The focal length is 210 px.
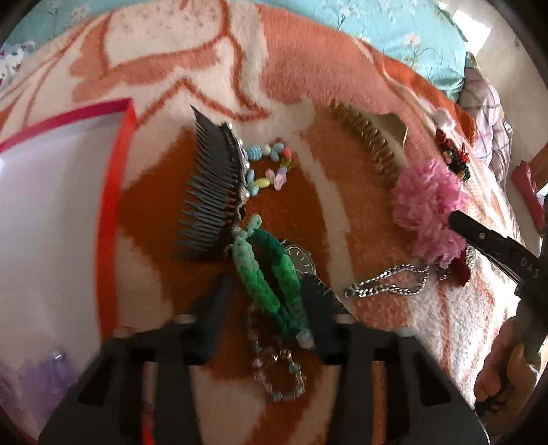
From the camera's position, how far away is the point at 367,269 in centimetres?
14.5

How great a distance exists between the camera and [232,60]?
0.214 m

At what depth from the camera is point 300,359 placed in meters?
0.116

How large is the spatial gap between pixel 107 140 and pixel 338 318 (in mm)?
199

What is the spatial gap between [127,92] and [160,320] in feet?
0.723

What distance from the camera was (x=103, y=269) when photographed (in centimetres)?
8.4

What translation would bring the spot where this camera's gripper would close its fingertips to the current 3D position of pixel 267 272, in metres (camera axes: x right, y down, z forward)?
(0.003, -0.003, 0.004)

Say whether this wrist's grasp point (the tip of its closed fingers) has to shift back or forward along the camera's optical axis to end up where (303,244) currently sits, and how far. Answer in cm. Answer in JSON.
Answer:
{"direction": "forward", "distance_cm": 2.1}

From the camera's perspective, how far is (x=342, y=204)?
16.8 centimetres

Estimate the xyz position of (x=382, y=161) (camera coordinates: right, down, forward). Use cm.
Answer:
(12.0, -6.3, 18.1)

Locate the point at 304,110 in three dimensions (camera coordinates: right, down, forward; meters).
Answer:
(0.046, -0.129, 0.212)

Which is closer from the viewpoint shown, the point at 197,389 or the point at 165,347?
the point at 165,347

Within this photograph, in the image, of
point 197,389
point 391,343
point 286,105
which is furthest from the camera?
point 286,105

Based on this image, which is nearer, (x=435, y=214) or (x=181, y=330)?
(x=181, y=330)

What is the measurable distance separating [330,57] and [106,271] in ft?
1.302

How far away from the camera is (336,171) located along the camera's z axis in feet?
0.600

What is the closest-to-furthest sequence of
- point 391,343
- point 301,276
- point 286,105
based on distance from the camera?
point 391,343
point 301,276
point 286,105

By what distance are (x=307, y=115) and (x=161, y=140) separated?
0.507ft

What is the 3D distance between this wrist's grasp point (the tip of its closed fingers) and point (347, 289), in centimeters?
6.2

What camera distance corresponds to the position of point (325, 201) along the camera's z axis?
0.168 m

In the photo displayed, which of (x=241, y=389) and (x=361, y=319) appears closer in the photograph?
(x=241, y=389)

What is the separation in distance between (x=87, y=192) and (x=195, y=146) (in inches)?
3.73

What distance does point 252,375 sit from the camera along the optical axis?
0.349ft

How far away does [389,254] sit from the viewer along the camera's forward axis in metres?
0.151

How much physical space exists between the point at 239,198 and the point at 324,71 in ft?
0.821

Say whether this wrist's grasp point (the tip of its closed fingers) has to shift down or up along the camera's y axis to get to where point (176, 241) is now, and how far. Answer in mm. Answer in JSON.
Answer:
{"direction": "up", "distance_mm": 23}

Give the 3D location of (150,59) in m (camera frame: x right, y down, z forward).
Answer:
(-0.142, -0.207, 0.175)
